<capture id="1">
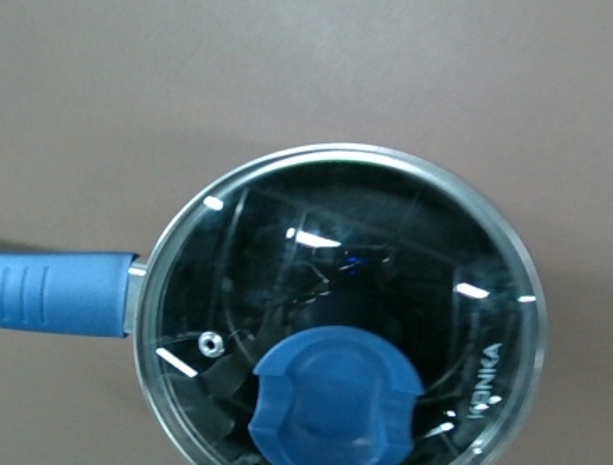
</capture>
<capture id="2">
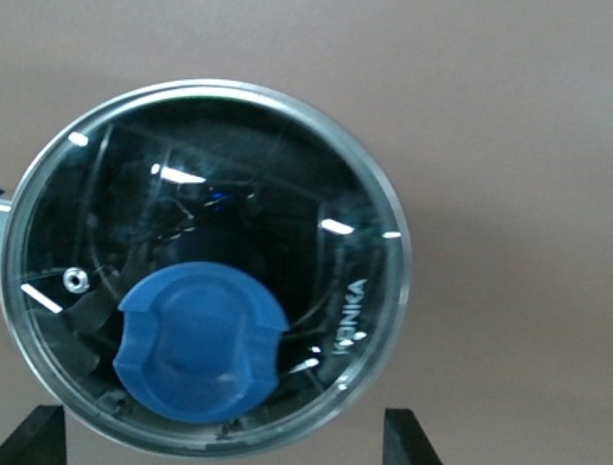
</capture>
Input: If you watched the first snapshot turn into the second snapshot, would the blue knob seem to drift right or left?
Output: Left.
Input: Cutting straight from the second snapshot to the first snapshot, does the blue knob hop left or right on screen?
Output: Right.
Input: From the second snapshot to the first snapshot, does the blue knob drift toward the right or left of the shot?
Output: Right.
